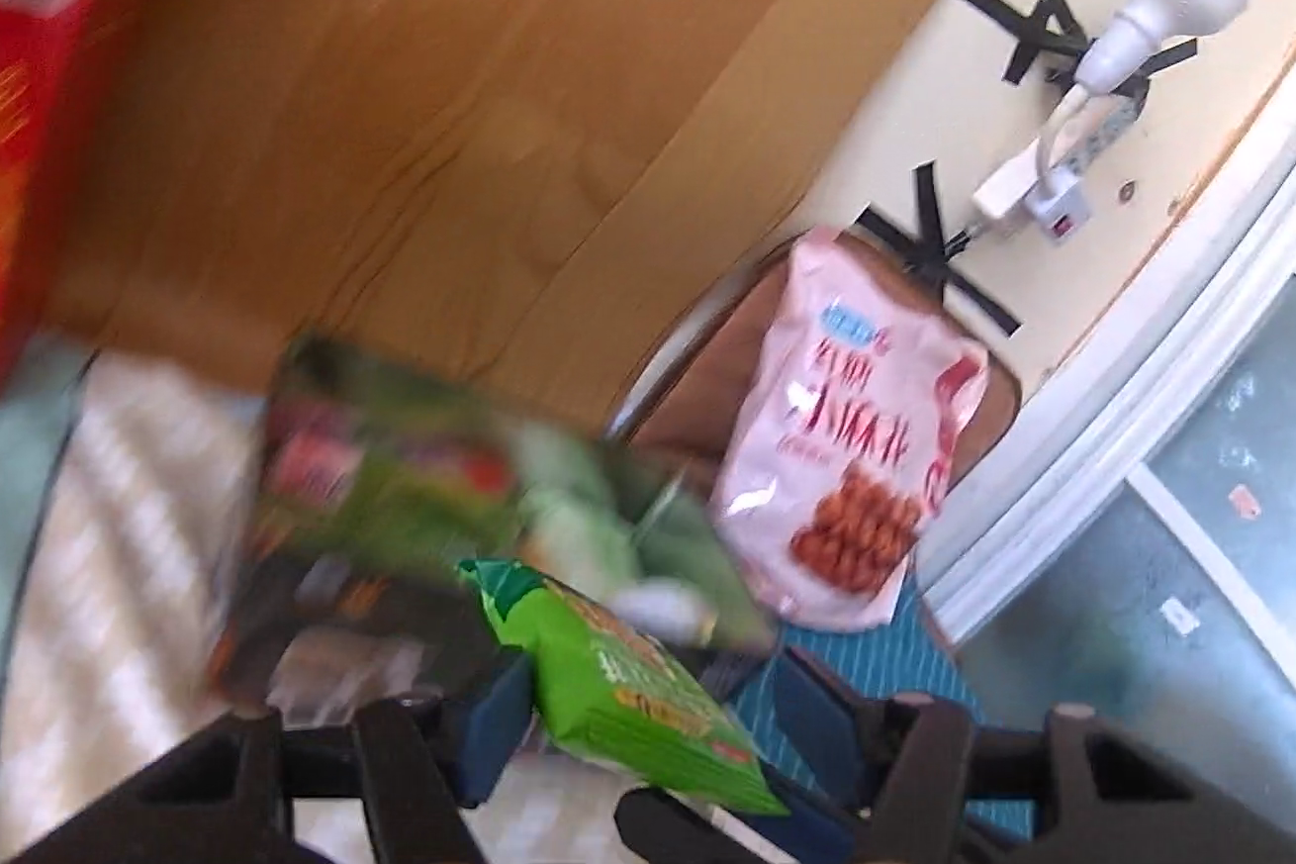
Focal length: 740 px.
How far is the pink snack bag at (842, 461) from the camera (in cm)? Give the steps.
True size ≈ 21.6 cm
Edges: (791, 620), (894, 301)
Size in the image = √((894 − 791)² + (620 − 301)²) = 335 px
Depth = focal length × true size / size in the image = 740 × 21.6 / 335 = 47.7 cm
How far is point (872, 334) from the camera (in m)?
0.437
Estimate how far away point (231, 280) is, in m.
0.324
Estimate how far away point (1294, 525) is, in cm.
45.7
